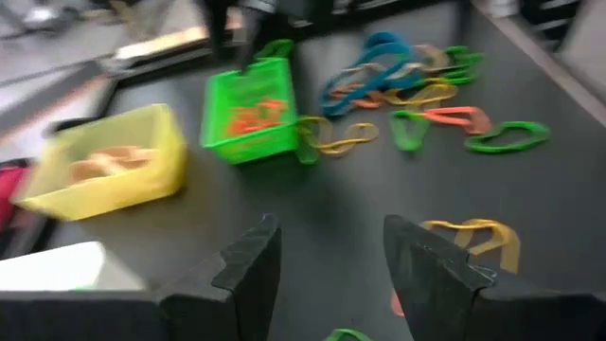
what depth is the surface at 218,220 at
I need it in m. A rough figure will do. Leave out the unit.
0.37
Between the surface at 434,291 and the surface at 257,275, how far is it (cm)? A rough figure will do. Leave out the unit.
4
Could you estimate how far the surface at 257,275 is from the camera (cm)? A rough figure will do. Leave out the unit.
7
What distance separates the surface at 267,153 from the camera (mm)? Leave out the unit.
408
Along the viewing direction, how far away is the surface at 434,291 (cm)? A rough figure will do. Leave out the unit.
7
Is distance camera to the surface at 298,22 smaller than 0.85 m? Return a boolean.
True
